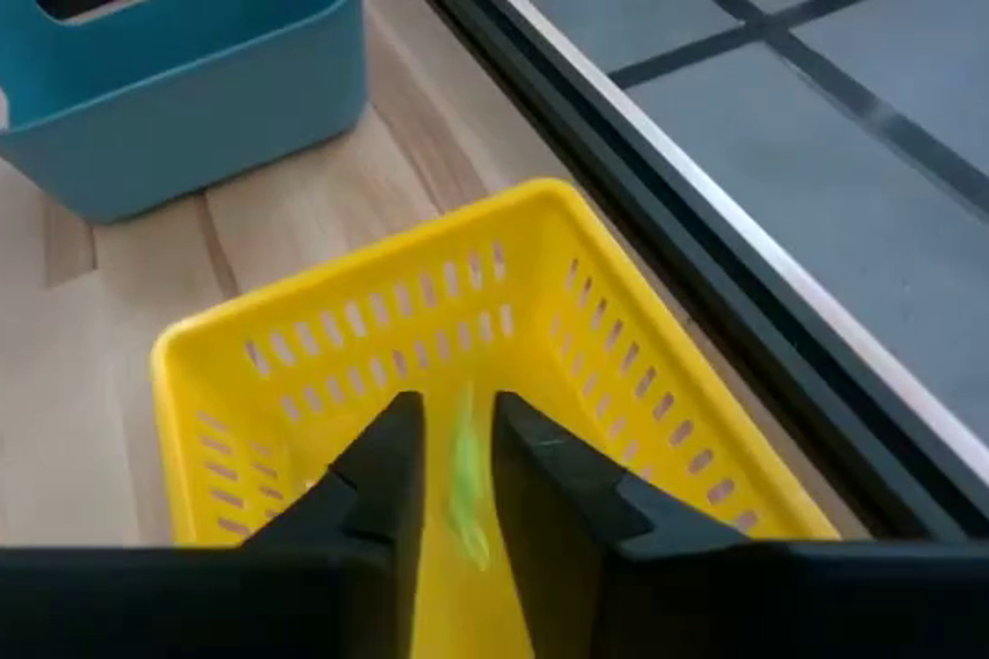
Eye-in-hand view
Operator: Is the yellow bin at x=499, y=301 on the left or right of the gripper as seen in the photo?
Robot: right
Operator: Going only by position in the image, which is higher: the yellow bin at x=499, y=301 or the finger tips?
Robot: the yellow bin at x=499, y=301
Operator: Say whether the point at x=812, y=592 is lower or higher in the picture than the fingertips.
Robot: lower
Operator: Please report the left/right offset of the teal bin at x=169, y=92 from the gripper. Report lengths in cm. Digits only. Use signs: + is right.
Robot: -9.3
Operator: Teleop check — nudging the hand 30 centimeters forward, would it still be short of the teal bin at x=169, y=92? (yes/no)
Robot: no
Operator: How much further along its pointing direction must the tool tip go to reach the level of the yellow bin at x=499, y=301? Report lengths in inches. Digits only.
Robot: 2.7
